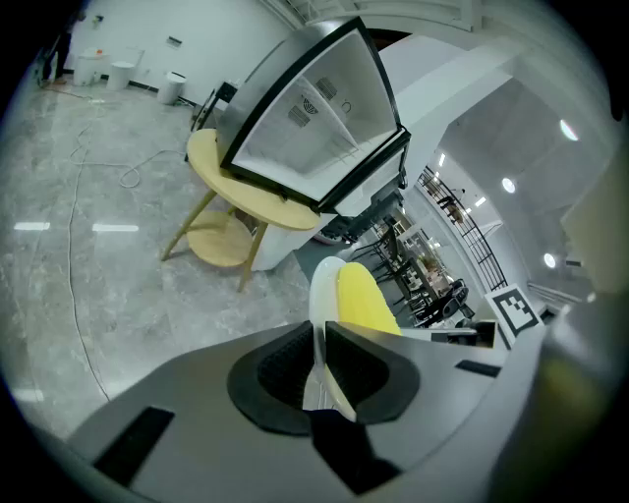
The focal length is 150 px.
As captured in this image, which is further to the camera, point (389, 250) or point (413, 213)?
point (413, 213)

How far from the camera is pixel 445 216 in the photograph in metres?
4.04

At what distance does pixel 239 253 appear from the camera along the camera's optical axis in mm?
731

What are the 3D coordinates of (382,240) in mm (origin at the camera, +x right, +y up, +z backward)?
(910, 152, -1954)

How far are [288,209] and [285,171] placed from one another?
0.17 m

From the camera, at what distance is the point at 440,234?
418.7 cm

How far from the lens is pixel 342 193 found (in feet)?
1.86

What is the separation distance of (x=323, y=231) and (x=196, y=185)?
4.163 feet

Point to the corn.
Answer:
(367, 300)

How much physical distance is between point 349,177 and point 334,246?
1187mm

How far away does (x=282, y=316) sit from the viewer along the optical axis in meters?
1.02

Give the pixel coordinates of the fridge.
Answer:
[315,109]

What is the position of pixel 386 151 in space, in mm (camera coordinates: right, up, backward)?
(256, 367, -457)

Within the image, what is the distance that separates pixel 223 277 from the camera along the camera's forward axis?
2.828 ft

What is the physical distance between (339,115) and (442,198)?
5581mm

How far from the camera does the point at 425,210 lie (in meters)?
4.38

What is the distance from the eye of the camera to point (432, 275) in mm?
1875

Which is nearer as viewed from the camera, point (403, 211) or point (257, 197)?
point (257, 197)

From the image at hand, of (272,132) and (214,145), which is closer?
(214,145)
